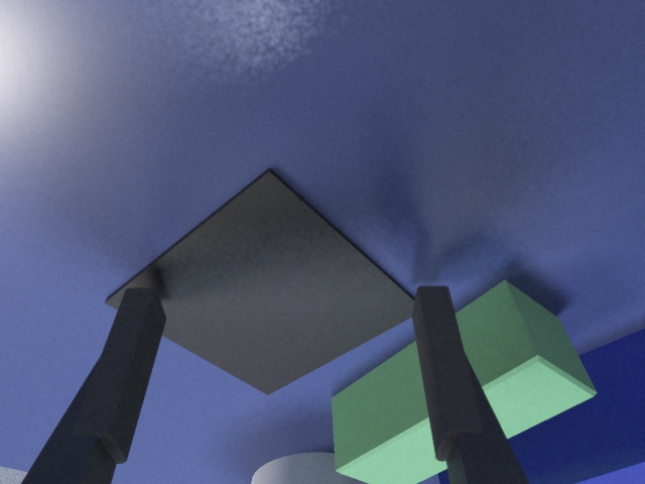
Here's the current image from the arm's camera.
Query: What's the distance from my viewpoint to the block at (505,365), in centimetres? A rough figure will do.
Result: About 13 cm
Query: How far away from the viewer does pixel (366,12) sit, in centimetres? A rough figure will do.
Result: About 10 cm
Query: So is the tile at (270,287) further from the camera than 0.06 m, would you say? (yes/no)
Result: Yes
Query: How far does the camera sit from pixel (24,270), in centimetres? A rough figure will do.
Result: About 14 cm
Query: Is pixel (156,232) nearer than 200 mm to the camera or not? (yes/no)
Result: Yes
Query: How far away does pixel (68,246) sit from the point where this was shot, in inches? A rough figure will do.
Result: About 5 in
